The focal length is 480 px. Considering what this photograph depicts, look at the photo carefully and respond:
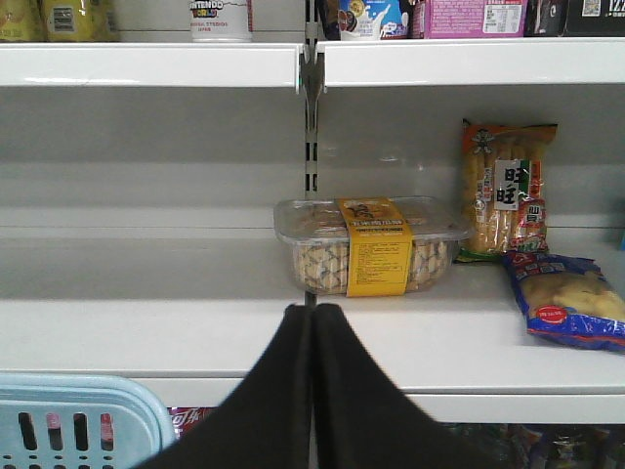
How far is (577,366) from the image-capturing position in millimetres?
465

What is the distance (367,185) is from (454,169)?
132 mm

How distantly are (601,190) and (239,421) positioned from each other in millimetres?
817

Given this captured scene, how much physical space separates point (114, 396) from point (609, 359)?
449 mm

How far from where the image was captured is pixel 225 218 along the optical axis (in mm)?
775

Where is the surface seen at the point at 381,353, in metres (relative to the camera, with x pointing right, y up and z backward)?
(0.071, -0.136, -0.490)

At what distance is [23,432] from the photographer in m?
0.32

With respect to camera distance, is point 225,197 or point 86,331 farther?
point 225,197

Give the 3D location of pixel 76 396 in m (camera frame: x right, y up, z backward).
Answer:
(-0.148, -0.112, -0.307)

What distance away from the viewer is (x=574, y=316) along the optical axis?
485mm

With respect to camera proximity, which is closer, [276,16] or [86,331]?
[86,331]

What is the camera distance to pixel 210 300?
23.55 inches

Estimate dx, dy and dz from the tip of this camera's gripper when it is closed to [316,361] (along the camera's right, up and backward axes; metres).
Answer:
(0.001, 0.002, 0.026)

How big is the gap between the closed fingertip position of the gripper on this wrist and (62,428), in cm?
27.3

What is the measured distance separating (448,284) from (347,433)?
58.6 centimetres

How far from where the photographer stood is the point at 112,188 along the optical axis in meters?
0.77

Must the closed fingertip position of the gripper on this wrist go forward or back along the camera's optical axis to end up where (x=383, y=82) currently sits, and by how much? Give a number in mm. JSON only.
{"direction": "forward", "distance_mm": 217}

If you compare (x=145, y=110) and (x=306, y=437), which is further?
(x=145, y=110)

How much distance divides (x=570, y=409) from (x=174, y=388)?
36.3cm

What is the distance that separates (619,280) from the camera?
2.076ft

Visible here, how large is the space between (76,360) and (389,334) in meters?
0.32

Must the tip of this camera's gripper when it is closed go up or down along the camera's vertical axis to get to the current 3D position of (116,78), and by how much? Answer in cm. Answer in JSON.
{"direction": "up", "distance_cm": 13.5}

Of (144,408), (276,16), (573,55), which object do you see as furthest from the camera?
(276,16)

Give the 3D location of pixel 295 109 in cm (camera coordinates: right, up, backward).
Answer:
(-2.3, 16.2, -71.2)

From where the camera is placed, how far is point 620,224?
765mm

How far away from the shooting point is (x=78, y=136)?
29.08 inches

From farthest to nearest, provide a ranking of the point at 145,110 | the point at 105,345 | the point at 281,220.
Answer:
the point at 145,110
the point at 281,220
the point at 105,345
